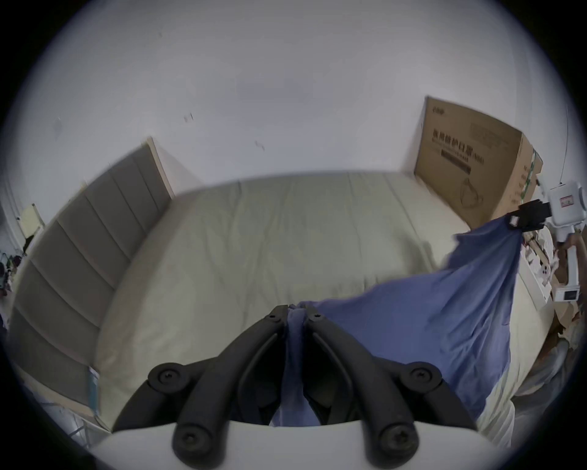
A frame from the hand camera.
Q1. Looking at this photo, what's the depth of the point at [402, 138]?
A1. Roughly 75.4 cm.

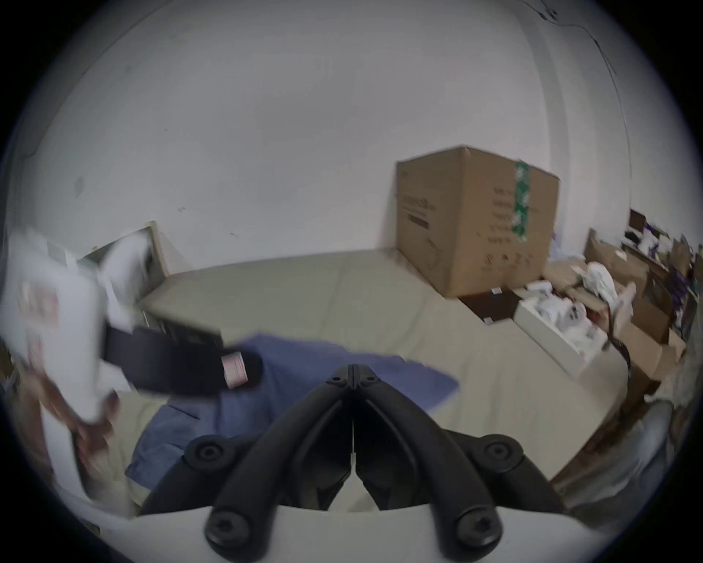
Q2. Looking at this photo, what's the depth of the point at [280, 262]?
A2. Roughly 104.2 cm.

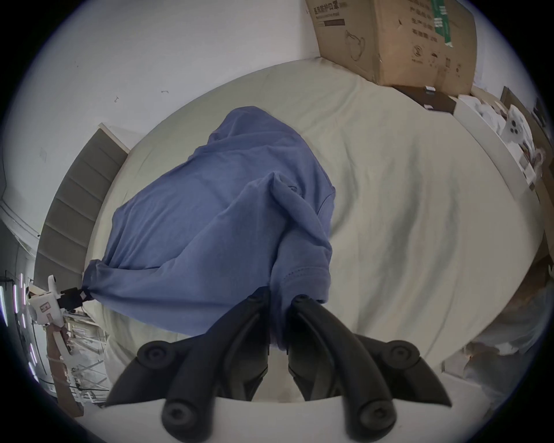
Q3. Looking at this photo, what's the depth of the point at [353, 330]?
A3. Roughly 12.8 cm.

